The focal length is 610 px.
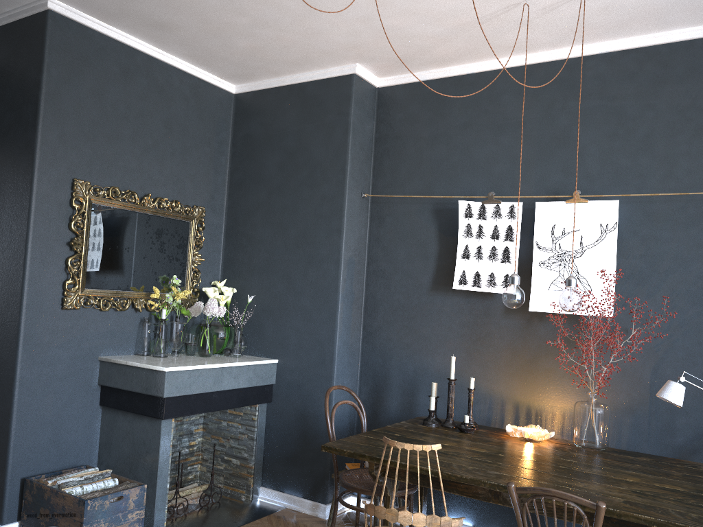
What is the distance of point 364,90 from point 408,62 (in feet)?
1.26

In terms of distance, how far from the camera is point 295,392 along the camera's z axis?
164 inches

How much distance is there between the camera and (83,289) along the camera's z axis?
3.63 metres

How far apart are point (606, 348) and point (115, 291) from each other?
2.96m

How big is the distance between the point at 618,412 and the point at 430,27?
2403 mm

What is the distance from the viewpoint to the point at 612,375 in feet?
11.1

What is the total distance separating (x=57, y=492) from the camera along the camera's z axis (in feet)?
10.4

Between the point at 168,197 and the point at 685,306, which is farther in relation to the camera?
the point at 168,197

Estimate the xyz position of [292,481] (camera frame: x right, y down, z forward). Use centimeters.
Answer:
(-40, 141, 413)

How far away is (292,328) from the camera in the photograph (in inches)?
166

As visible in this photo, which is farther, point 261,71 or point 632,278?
point 261,71

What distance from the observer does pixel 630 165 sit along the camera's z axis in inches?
135

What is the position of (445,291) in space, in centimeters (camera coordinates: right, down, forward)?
(61, 12, 396)

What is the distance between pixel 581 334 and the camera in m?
3.20

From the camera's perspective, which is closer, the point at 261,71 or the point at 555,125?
the point at 555,125

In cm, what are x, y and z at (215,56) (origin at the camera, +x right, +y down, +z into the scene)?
(-91, -146, 411)

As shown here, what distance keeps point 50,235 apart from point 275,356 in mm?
1645

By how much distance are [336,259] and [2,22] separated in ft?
8.16

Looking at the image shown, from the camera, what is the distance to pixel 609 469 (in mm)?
2770

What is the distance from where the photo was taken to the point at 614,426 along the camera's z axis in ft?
11.0

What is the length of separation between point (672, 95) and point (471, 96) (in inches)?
46.1

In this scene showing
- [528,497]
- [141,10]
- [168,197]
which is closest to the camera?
[528,497]

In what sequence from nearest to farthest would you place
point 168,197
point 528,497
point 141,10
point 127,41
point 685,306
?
point 528,497, point 685,306, point 141,10, point 127,41, point 168,197
